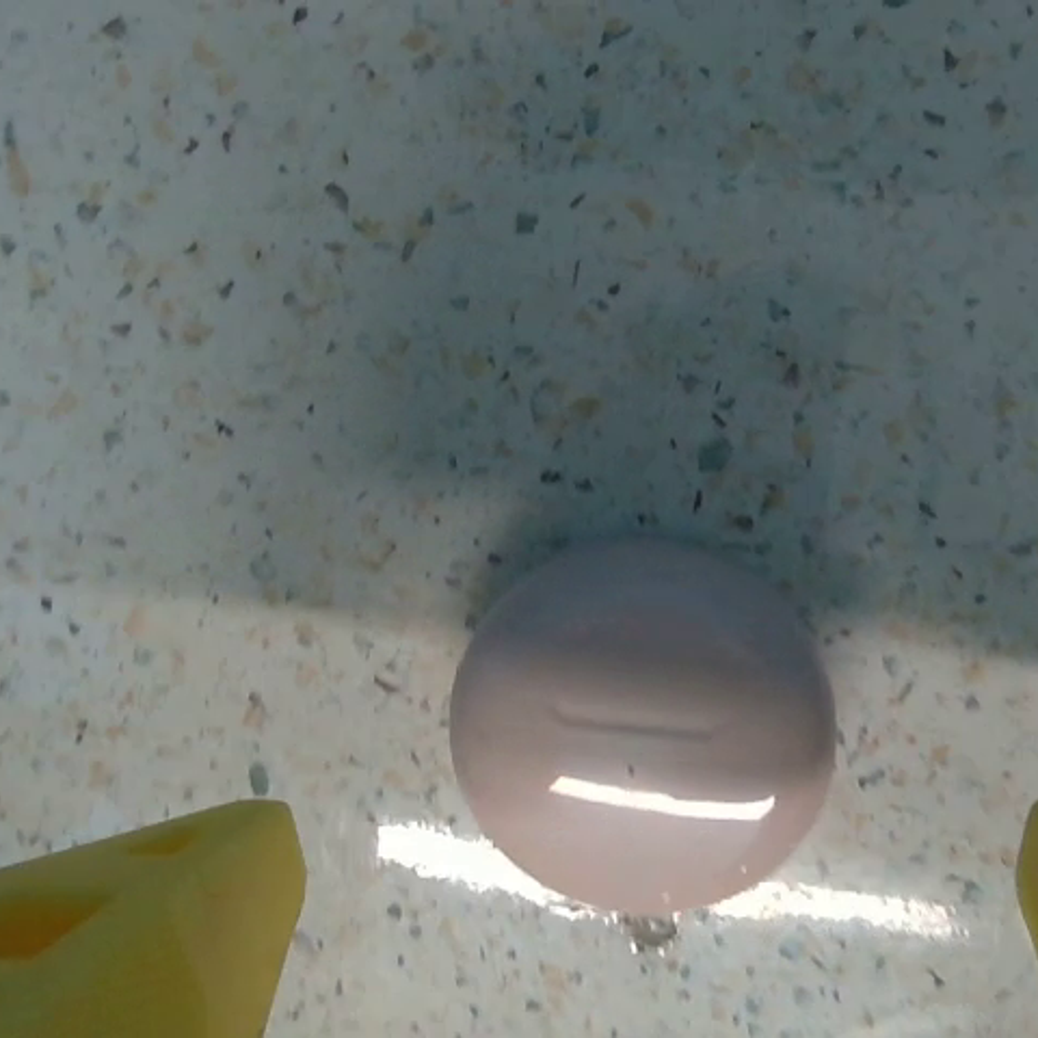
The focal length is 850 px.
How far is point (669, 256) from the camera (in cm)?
10.9
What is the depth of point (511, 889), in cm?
12.9
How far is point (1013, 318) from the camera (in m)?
0.107
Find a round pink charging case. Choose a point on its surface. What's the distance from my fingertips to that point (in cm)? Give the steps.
Where the fingertips would meet: pixel (657, 842), depth ≈ 9.3 cm
Round pink charging case: pixel (643, 725), depth ≈ 11.1 cm
Forward = object depth - fingertip depth = 11.1 - 9.3 = 1.8 cm
Right of the fingertips ≈ -0.2 cm
Down from the fingertips ≈ -0.9 cm
Total distance = sqrt(forward^2 + right^2 + down^2) = sqrt(1.8^2 + (-0.2)^2 + (-0.9)^2) = 2.0 cm
